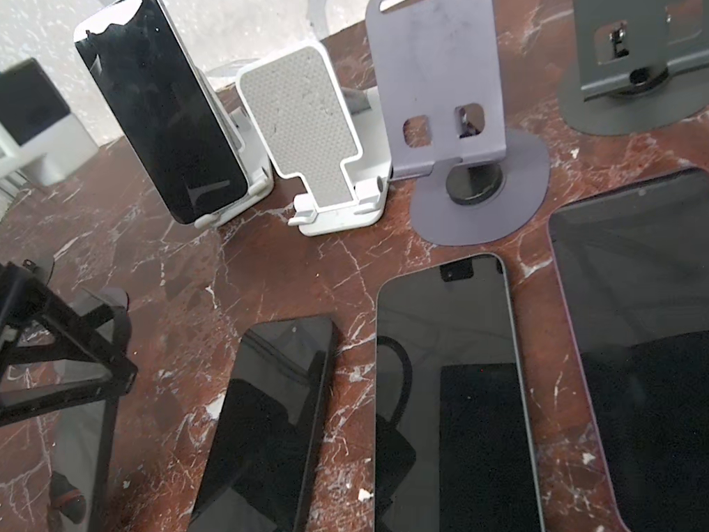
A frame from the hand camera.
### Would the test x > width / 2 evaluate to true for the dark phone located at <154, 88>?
no

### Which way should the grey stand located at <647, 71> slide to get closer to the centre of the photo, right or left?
left

